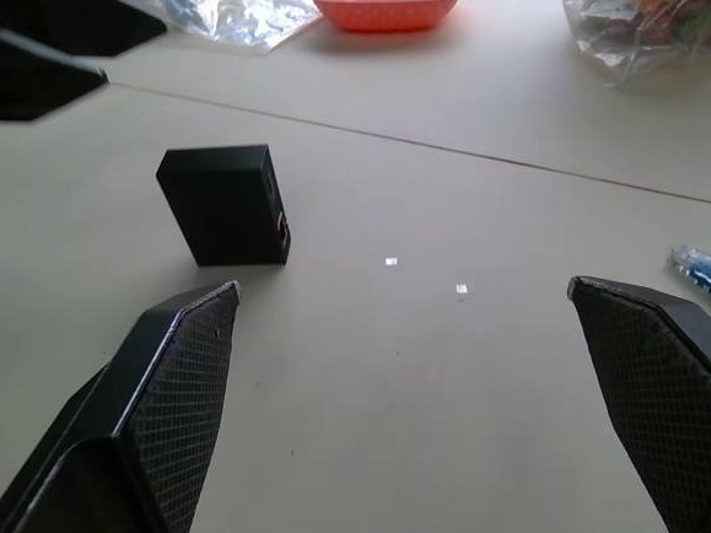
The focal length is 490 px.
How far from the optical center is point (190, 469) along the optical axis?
0.071m

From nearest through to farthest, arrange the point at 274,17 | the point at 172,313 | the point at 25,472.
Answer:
the point at 25,472 → the point at 172,313 → the point at 274,17

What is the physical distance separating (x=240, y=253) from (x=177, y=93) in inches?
8.87

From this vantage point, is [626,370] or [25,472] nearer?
[25,472]

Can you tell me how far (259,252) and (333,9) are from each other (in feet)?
0.985

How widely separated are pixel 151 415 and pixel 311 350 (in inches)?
4.98

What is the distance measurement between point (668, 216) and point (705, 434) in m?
0.196

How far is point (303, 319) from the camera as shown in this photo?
0.200 meters

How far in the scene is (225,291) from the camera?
9.2cm

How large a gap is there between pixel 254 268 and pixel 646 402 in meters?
0.180

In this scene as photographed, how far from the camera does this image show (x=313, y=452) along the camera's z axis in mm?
151

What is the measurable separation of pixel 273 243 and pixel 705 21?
1.108 ft

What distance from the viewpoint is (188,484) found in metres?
0.069

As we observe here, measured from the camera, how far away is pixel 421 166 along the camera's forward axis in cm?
27.7

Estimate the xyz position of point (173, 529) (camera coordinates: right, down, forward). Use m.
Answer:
(-0.024, 0.035, 0.064)

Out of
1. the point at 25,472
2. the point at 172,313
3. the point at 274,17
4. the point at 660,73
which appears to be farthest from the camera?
the point at 274,17

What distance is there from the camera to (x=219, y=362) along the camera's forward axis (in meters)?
0.087

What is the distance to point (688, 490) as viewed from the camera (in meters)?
0.065

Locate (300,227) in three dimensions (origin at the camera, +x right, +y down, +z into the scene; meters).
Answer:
(-0.028, -0.019, 0.245)

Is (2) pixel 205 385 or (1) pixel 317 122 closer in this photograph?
(2) pixel 205 385

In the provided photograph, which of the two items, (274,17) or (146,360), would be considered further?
(274,17)

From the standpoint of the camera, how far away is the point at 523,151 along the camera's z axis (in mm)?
278

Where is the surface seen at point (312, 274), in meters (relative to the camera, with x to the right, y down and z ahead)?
(-0.019, 0.004, 0.220)
